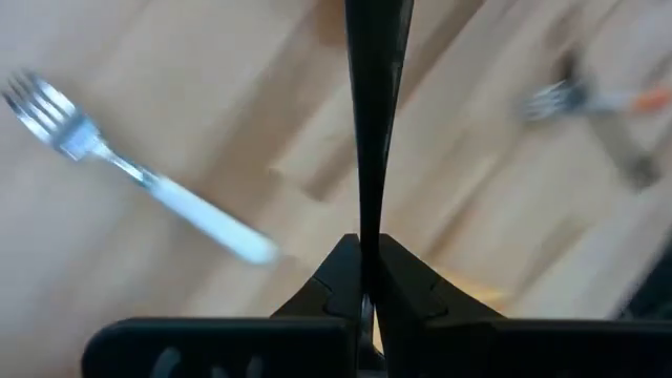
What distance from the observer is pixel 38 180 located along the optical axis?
18.3 cm

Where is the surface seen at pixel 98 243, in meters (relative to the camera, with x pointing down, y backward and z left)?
(0.030, -0.196, 0.140)

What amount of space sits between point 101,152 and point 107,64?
0.048 metres

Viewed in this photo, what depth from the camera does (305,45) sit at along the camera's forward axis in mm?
212

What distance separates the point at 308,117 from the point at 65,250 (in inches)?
6.35

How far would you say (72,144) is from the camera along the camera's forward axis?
0.179m

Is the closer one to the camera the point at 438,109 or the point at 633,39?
the point at 438,109

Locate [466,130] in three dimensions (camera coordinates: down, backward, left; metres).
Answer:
(-0.046, -0.257, -0.097)

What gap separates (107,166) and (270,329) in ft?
0.664

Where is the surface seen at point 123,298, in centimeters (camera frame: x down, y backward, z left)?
(6.5, -20.5, 13.1)

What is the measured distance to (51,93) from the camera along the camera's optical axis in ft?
0.578

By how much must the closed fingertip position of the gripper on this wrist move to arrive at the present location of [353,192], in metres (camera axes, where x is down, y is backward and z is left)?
(-0.018, -0.129, 0.000)

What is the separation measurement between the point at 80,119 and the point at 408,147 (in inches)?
7.86

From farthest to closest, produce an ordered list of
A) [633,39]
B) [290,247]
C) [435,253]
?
[633,39]
[435,253]
[290,247]

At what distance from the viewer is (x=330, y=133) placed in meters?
0.226

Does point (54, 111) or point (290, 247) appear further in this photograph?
point (290, 247)

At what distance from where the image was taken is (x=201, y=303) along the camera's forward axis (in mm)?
220

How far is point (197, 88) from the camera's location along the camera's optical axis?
198mm

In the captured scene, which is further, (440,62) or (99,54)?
(440,62)

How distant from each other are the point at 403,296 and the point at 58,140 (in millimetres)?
196

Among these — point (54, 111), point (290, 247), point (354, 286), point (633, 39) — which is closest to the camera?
point (354, 286)

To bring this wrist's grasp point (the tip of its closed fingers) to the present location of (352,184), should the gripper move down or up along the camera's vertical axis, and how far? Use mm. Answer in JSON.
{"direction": "up", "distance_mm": 24}

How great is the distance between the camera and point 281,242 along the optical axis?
0.751 ft

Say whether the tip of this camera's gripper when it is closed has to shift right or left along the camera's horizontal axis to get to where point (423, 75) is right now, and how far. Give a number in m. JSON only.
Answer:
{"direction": "right", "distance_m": 0.050}

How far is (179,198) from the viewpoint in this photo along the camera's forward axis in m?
0.199

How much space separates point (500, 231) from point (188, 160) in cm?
24.4

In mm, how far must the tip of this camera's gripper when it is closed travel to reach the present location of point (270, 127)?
131
